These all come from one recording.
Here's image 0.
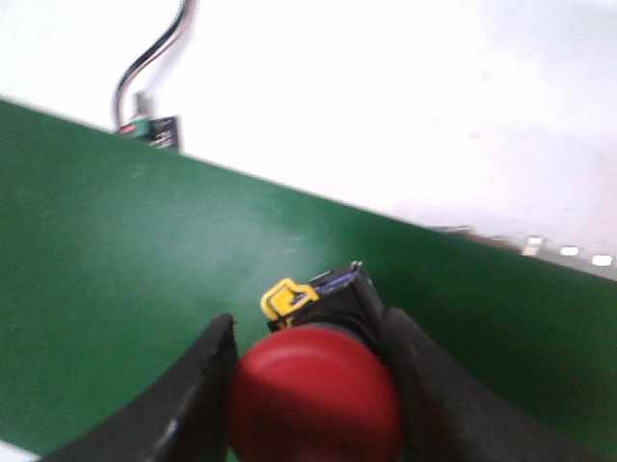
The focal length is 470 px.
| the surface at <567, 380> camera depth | 8 in |
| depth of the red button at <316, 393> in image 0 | 3 in |
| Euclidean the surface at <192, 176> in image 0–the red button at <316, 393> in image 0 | 6 in |
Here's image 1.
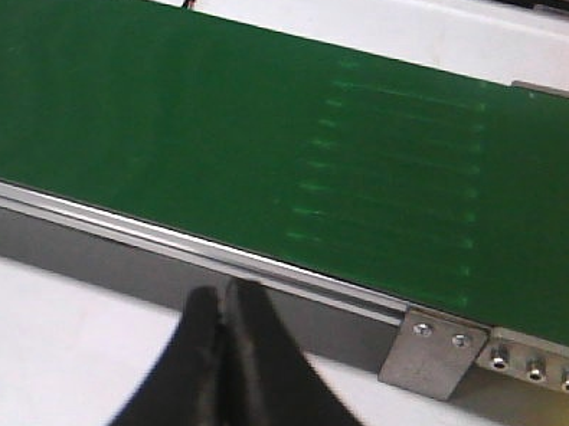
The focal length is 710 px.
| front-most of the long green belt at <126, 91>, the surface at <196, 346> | The surface at <196, 346> |
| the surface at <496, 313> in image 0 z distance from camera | 8 in |
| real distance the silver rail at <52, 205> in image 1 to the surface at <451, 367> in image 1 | 8 in |
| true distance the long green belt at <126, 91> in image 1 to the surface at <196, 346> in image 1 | 11 in |
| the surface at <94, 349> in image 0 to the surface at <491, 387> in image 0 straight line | 7 in |
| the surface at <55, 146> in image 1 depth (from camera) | 13 in |
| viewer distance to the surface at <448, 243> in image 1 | 13 in |
